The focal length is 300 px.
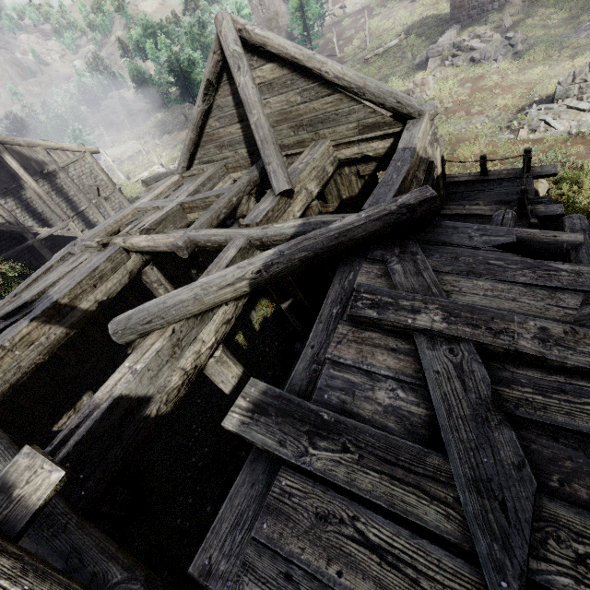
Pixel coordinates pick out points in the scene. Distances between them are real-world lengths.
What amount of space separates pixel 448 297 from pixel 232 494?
2.79 meters

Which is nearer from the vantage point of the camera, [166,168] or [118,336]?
[118,336]

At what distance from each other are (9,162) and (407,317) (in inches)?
944

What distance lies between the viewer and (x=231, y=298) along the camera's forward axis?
4.14 meters

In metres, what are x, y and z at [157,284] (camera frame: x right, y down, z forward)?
(-3.91, -0.30, 8.38)

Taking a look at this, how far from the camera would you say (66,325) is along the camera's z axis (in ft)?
21.2

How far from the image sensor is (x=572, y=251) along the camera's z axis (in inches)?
136

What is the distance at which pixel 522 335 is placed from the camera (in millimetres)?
2641

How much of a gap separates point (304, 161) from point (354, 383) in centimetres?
629

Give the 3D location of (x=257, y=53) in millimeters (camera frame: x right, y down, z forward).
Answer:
(-940, -6068, 7426)

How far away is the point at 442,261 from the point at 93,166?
26993mm

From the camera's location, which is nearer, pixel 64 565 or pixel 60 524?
pixel 64 565

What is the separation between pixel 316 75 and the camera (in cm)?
709

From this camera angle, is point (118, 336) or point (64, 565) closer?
point (64, 565)

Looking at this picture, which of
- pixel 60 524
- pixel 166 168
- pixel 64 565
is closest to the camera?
pixel 64 565

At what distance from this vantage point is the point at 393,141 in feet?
24.9

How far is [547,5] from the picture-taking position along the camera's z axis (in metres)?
21.0

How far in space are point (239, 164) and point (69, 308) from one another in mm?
6514

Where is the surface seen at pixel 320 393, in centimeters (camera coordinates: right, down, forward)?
(23, 90, 270)

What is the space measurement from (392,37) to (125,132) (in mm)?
72504

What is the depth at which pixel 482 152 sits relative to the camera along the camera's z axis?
46.5 ft

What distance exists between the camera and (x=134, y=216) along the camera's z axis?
956 cm

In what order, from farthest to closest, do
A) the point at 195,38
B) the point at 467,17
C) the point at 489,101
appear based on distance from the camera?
the point at 195,38
the point at 467,17
the point at 489,101
